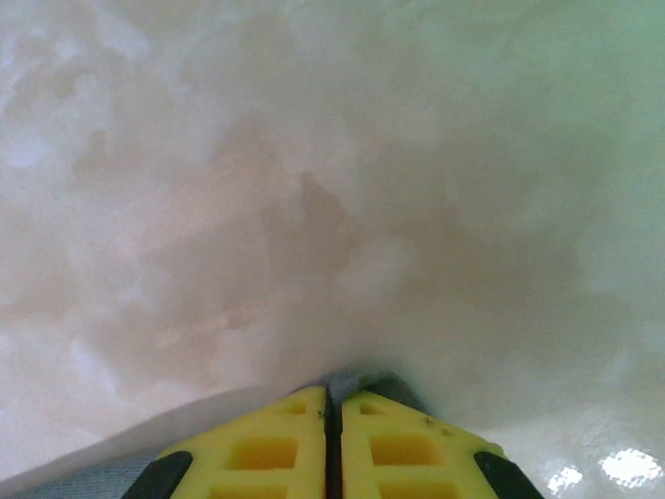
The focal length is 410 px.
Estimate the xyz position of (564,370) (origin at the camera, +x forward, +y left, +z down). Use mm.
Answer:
(86, -50, 25)

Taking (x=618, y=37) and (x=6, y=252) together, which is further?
(x=6, y=252)

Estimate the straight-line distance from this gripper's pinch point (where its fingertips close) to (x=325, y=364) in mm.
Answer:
10

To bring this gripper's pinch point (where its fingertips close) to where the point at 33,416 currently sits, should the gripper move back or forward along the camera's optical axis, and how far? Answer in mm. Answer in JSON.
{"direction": "forward", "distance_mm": 19}

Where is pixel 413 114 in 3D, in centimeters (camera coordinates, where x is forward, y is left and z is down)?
(8.4, -1.7, -2.9)

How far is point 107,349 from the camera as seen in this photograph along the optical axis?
105 mm

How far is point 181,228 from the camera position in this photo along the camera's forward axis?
97mm

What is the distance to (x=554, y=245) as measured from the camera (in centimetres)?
8.3

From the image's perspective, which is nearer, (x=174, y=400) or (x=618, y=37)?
(x=618, y=37)

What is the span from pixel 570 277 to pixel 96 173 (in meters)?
0.110

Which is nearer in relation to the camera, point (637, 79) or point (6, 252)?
point (637, 79)

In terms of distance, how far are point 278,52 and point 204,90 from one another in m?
0.019

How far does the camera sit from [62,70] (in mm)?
96

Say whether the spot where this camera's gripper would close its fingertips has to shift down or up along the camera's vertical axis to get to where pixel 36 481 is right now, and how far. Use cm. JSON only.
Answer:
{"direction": "down", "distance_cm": 3.0}

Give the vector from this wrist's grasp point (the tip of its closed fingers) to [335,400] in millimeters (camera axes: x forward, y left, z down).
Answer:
(-5, 0, -4)

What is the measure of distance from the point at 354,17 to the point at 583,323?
0.260ft

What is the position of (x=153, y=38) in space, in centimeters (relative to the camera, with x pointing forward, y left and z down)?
(9.1, 4.0, -4.9)

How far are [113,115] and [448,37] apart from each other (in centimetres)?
7.7

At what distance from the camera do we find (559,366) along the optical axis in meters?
0.087

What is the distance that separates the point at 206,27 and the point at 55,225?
0.062 metres

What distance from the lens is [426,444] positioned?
6.9 cm

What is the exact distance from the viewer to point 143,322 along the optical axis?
102 mm

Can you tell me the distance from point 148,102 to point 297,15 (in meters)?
0.039

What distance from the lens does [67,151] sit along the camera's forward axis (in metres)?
0.099

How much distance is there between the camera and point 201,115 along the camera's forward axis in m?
0.092
